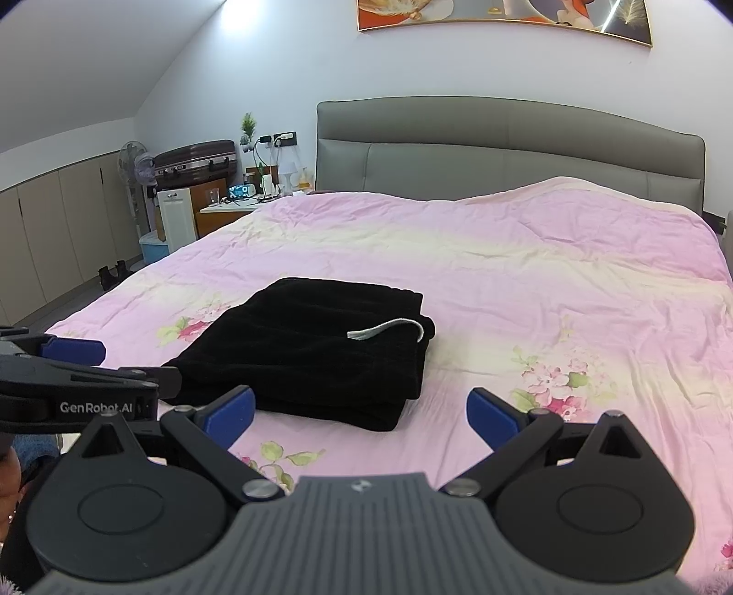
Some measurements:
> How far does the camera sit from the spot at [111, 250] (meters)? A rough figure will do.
approx. 2.33 m
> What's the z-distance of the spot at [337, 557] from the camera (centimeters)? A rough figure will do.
approx. 4 cm
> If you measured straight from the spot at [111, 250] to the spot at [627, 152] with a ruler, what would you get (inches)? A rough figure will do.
approx. 141 in
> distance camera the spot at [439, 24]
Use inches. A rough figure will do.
approx. 47 in
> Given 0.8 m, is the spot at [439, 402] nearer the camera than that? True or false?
true
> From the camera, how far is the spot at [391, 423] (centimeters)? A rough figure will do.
approx. 32 cm
